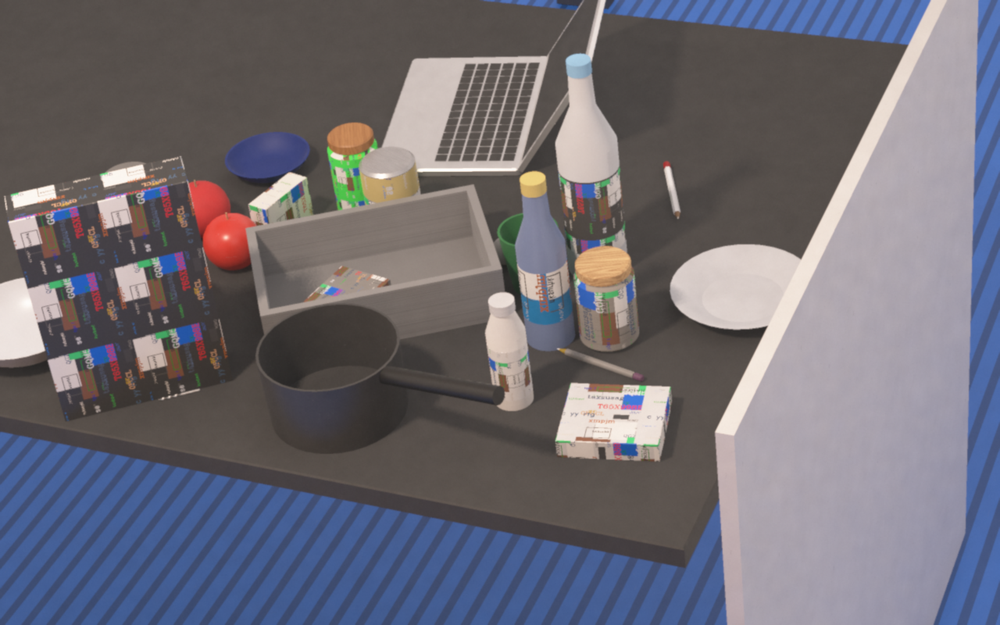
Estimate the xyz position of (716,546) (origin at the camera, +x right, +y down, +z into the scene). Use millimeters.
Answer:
(366, 397, 3740)

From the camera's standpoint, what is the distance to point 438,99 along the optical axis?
3172 mm

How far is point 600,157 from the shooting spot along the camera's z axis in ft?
8.802

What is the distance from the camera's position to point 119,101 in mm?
3289

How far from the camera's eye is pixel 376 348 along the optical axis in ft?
8.734

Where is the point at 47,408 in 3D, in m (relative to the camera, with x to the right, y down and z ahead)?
(-0.554, 0.117, 2.698)

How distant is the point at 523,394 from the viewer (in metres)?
2.587

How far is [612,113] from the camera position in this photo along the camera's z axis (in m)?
3.113

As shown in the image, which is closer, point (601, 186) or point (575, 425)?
point (575, 425)

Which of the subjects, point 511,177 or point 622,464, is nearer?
point 622,464

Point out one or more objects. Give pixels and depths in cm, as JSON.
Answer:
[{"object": "bottle", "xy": [543, 270], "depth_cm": 261.3}, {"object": "laptop", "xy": [487, 105], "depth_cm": 314.1}]

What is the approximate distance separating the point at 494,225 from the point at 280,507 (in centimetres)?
119.0

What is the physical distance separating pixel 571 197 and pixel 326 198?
43.5 centimetres

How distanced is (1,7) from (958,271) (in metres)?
1.583

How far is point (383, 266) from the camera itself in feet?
9.388

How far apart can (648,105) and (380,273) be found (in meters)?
0.514

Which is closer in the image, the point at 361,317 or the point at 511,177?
the point at 361,317

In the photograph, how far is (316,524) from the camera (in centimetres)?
389.4
